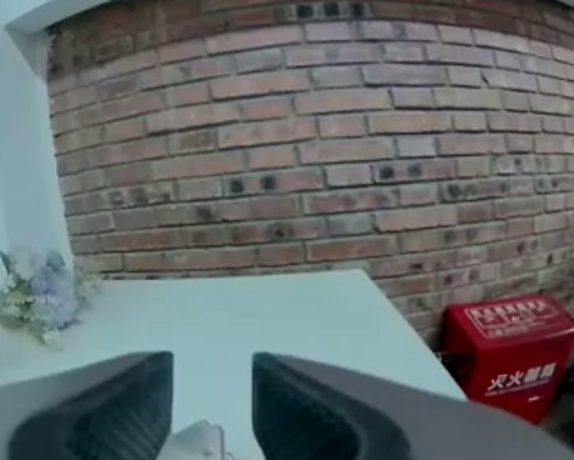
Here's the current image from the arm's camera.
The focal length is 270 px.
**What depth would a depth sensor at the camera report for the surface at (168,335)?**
30.1 centimeters

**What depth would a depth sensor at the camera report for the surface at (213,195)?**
64.6 centimeters

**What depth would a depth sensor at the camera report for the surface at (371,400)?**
7.4 centimeters

